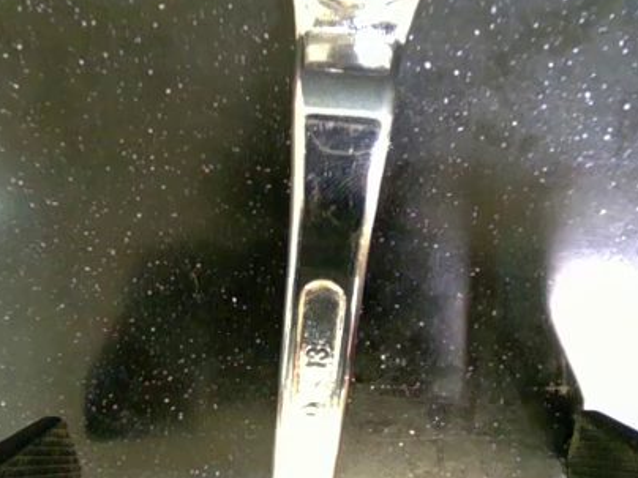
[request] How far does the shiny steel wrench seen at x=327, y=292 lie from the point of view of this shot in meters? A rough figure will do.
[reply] 0.09 m
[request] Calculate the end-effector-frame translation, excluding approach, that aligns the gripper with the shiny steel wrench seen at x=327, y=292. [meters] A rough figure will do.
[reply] right: 0.00 m, then up: 0.03 m
